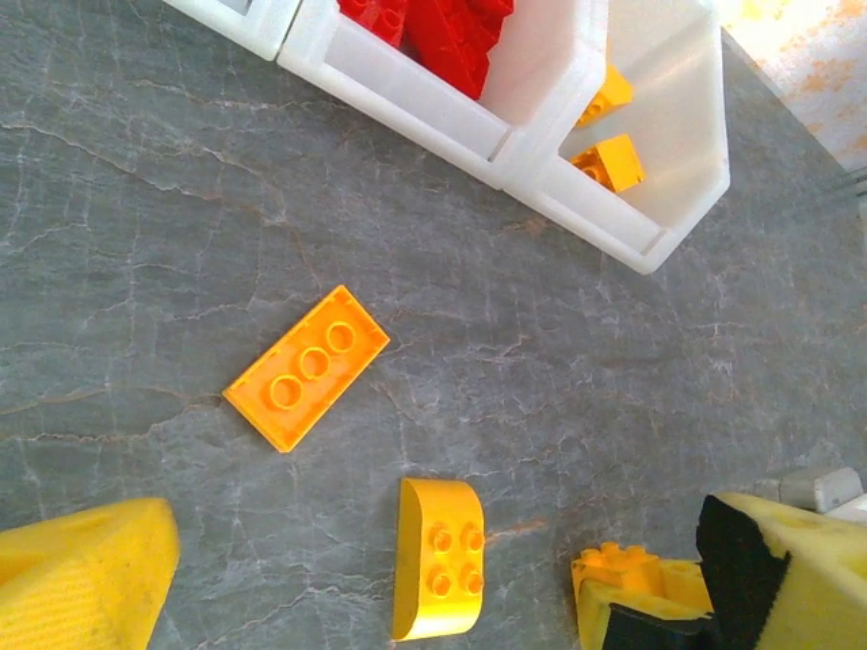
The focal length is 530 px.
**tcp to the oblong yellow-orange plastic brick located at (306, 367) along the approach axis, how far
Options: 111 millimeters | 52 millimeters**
111 millimeters

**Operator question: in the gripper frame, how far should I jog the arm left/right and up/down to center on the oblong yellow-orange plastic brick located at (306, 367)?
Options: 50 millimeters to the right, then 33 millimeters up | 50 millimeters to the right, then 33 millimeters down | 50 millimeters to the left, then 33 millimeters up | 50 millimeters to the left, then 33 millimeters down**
50 millimeters to the left, then 33 millimeters down

